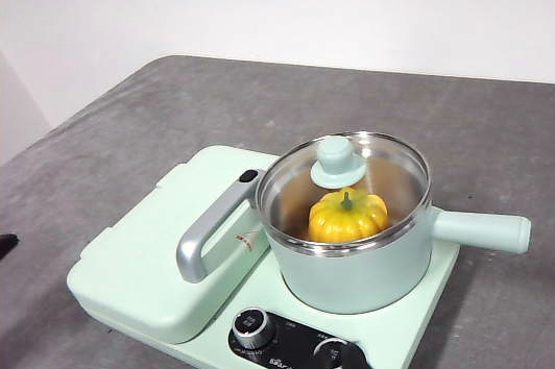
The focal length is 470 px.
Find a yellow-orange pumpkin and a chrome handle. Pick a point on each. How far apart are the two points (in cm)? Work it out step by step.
Yellow-orange pumpkin: pixel (346, 215), depth ≈ 45.5 cm
Chrome handle: pixel (207, 221), depth ≈ 45.2 cm
Difference across the image ≈ 13.4 cm
Depth difference = 45.5 − 45.2 = 0.3 cm
Total distance = √(difference across the image² + depth difference²) = √(13.4² + 0.3²) = 13.4 cm
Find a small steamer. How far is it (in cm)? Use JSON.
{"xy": [357, 266], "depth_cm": 38.7}
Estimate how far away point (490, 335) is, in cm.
46.0
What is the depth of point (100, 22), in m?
1.143
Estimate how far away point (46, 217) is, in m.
0.720
